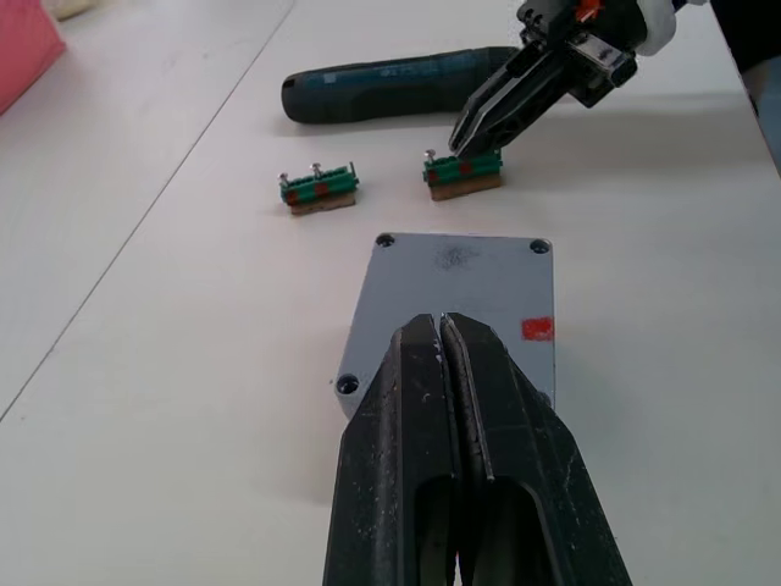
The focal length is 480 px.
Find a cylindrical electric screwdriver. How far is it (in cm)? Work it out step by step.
Pixel: (391, 83)
Endpoints: (397, 59), (404, 115)
Span in pixels = √((404 - 397)² + (115 - 59)²) = 56 px
Real span ≈ 3.7 cm
Distance from the camera = focal length · real span / span in pixels = 480 · 3.7 / 56 = 31.7 cm
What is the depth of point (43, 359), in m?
0.27
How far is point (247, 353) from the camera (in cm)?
24.1
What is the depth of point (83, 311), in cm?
28.3
